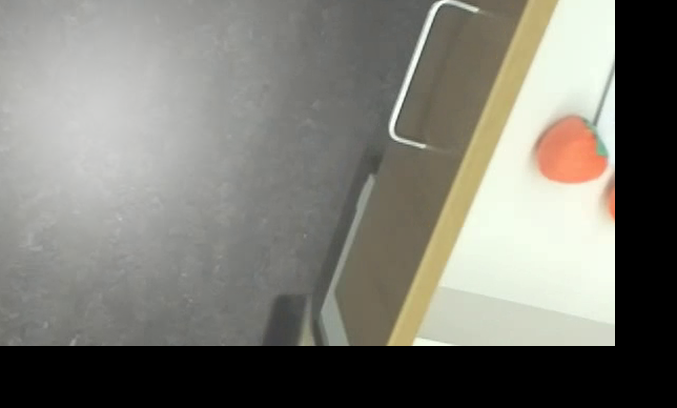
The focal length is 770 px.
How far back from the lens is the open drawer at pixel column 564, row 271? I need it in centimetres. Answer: Its depth is about 64.7 cm.
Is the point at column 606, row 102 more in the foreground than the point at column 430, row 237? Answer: no
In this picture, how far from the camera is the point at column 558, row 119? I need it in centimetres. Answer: Maybe 59.7 cm.
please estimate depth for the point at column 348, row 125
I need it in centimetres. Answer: Estimated at 138.0 cm.
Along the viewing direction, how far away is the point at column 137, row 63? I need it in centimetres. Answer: It's roughly 130.9 cm from the lens.
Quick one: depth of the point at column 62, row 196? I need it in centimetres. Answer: Estimated at 137.9 cm.
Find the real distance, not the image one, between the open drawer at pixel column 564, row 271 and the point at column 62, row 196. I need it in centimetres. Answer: It comes to 97.6 cm.
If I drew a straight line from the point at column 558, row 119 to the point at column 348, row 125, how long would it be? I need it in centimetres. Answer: The distance is about 79.3 cm.
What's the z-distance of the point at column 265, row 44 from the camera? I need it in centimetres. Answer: About 131.6 cm from the camera.
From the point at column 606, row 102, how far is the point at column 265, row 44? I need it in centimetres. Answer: I'd say 79.9 cm.
